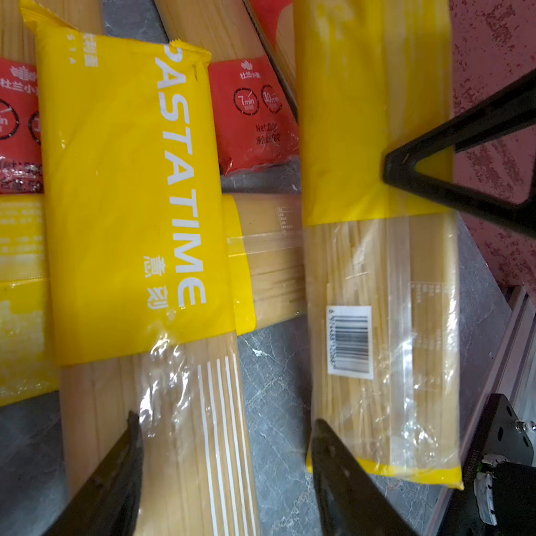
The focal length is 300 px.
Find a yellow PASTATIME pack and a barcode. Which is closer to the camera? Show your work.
Yellow PASTATIME pack: pixel (131, 168), depth: about 13.5 cm
Barcode: pixel (348, 319), depth: about 17.6 cm
Comparison: 13.5 < 17.6
Closer to the camera: yellow PASTATIME pack
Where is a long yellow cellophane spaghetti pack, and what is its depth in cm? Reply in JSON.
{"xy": [372, 49], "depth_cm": 16.1}
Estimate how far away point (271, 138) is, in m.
0.232
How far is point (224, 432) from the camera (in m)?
0.142
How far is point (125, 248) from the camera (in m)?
0.129
